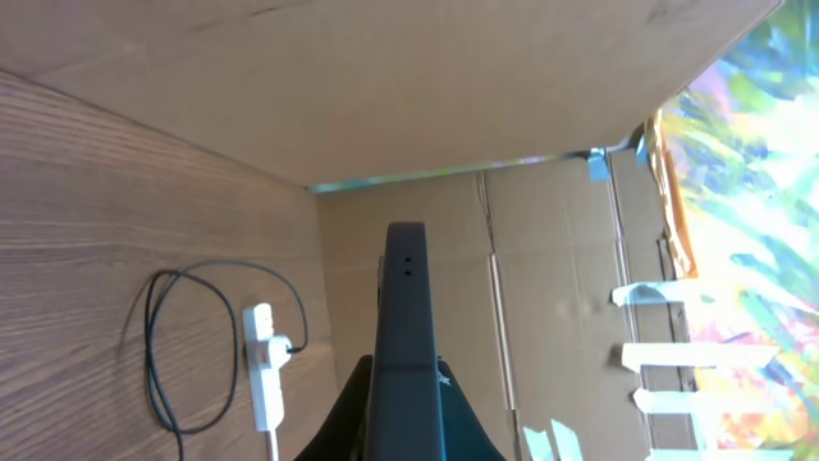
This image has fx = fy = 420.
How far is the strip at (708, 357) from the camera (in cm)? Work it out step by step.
Real size ~ 32.4 cm
Edges: (622, 357), (772, 357)
Size in pixels = 772 - 622 = 150 px
Distance = focal length * real size / size in pixels = 420 * 32.4 / 150 = 90.7 cm
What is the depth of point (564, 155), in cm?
100.8
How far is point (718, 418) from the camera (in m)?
0.93
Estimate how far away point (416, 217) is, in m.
1.06
